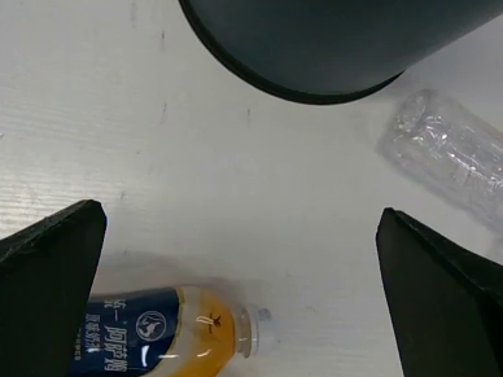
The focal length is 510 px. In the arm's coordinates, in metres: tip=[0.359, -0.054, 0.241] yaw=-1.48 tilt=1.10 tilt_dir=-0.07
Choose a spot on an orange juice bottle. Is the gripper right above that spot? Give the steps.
Orange juice bottle: at (160, 340)
Spot straight below the gripper: (159, 238)
Error right in the image ≈ -0.002 m
Error up in the image ≈ -0.060 m
Image right, in the arm's axes = (cos(yaw), sin(yaw)) = (cos(-1.48), sin(-1.48)) = (0.091, -0.996)
Image up, in the arm's axes = (-sin(yaw), cos(yaw)) = (0.996, 0.091)
Move = error right × image right + error up × image up = -0.002 × (0.091, -0.996) + (-0.060) × (0.996, 0.091) = (-0.060, -0.003) m
Goal = tip + move = (0.359, -0.054) + (-0.060, -0.003) = (0.299, -0.057) m
Length of the move = √((-0.060)² + (-0.003)²) = 0.060 m
Lined up (within 0.02 m)? 0.060 ≥ 0.02, so no
